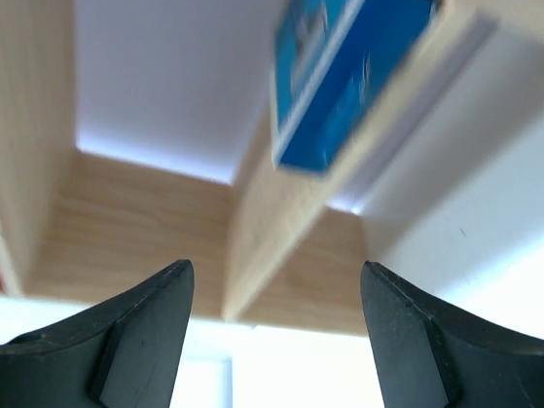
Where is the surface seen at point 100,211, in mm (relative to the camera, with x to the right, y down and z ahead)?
(-199, 9, 446)

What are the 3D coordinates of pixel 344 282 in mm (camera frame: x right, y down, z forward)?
(98, 107, 516)

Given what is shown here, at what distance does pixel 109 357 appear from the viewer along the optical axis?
0.078 m

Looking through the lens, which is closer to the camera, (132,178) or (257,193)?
(257,193)

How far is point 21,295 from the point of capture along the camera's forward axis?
1.198 ft

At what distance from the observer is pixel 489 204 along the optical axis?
37.5 centimetres

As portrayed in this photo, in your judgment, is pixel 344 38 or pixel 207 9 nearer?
pixel 344 38

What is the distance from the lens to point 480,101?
1.362ft

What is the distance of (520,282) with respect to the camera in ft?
1.072

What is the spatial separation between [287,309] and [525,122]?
319 millimetres

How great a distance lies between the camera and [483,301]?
0.357 meters

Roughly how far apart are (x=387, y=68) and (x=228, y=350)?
1010 mm

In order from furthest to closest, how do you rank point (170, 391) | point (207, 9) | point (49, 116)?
1. point (207, 9)
2. point (49, 116)
3. point (170, 391)

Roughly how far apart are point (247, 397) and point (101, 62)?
80.2cm

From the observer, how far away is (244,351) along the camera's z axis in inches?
39.47

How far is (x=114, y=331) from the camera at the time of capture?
8.1 cm

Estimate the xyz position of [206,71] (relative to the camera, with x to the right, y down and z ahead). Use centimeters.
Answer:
(-7.4, -15.0, 43.8)

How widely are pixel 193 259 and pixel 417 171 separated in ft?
0.996

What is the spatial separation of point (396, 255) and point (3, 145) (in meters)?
0.431

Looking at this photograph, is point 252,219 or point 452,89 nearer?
point 252,219

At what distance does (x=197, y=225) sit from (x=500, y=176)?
34.2cm

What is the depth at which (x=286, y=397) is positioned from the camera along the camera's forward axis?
0.709m

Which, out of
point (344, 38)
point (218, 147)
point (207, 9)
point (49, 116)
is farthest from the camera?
point (218, 147)
